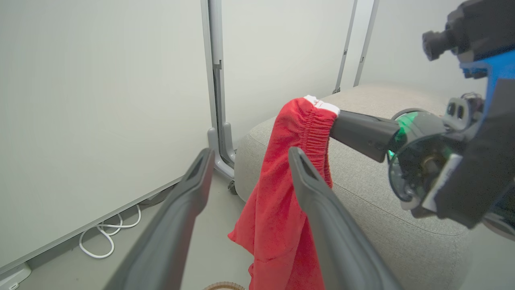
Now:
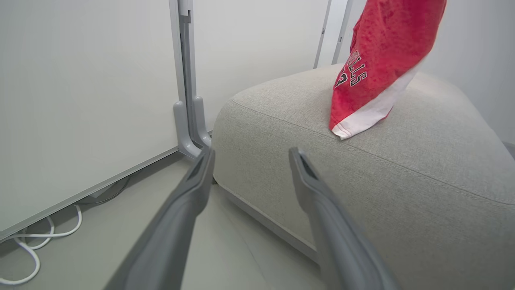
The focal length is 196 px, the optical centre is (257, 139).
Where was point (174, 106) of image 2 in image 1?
[208, 131]
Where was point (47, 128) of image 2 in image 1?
[124, 153]
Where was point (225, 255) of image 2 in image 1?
[242, 252]
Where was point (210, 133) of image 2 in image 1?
[235, 150]
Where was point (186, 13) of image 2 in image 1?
[217, 62]
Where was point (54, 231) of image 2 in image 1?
[123, 223]
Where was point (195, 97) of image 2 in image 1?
[225, 123]
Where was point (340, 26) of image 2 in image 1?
[361, 47]
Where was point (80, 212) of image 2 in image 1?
[140, 210]
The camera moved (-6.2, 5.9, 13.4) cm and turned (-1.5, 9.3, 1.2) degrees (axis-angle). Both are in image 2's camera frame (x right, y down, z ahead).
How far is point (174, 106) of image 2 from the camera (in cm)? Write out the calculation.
Same point in image 1: (208, 131)
Lens distortion: small
With the camera's turn undone = (208, 131) rotated by (1.5, -9.3, -1.2) degrees = (172, 127)
Disparity in y = 127 - 106 = 21 px
Pixels from centre = 127 - 139 = -12 px
Depth = (focal length * move down - pixels from centre * move ahead) / disparity = (196 * 5.9 - (-12) * 13.4) / 21 = (1156.4 - (-160.8)) / 21 = 1317.2 / 21 = 62.7 cm
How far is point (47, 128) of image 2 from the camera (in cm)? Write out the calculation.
Same point in image 1: (124, 153)
Lens distortion: too large to triangulate
Estimated depth ~ 38.5 cm
